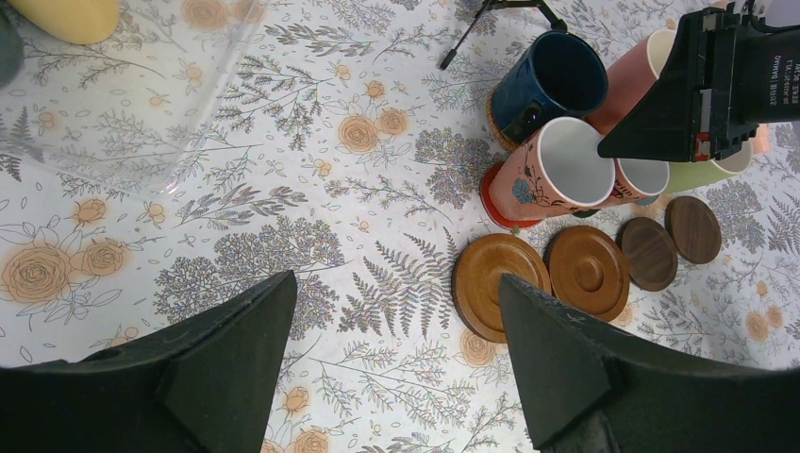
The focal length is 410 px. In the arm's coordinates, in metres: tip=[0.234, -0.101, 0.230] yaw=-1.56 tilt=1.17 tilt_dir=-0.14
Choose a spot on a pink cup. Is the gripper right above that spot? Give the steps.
Pink cup: at (634, 71)
Spot straight below the gripper: (318, 316)
Error right in the picture ≈ 0.298 m
Error up in the picture ≈ 0.249 m
Picture right, in the arm's axes = (cos(yaw), sin(yaw)) = (cos(-1.56), sin(-1.56)) = (0.011, -1.000)
Picture up, in the arm's axes = (-sin(yaw), cos(yaw)) = (1.000, 0.011)
Move = error right · picture right + error up · picture up = 0.298 · (0.011, -1.000) + 0.249 · (1.000, 0.011) = (0.252, -0.295) m
Target = tip + move = (0.234, -0.101) + (0.252, -0.295) = (0.486, -0.396) m
Distance to move = √(0.252² + (-0.295)²) = 0.388 m
Lined up (within 0.02 m)? 0.388 ≥ 0.02, so no
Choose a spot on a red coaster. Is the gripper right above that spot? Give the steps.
Red coaster: at (507, 224)
Spot straight below the gripper: (318, 316)
Error right in the picture ≈ 0.191 m
Error up in the picture ≈ 0.100 m
Picture right, in the arm's axes = (cos(yaw), sin(yaw)) = (cos(-1.56), sin(-1.56)) = (0.011, -1.000)
Picture up, in the arm's axes = (-sin(yaw), cos(yaw)) = (1.000, 0.011)
Move = error right · picture right + error up · picture up = 0.191 · (0.011, -1.000) + 0.100 · (1.000, 0.011) = (0.102, -0.190) m
Target = tip + move = (0.234, -0.101) + (0.102, -0.190) = (0.336, -0.291) m
Distance to move = √(0.102² + (-0.190)²) = 0.216 m
Lined up (within 0.02 m)? 0.216 ≥ 0.02, so no
